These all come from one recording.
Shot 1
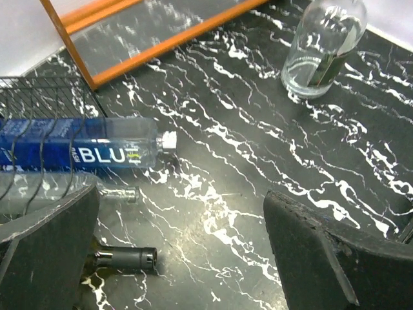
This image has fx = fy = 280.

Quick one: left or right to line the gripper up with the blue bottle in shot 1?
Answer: Left.
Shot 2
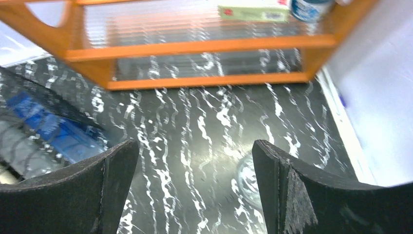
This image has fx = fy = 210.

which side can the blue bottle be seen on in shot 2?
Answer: Right.
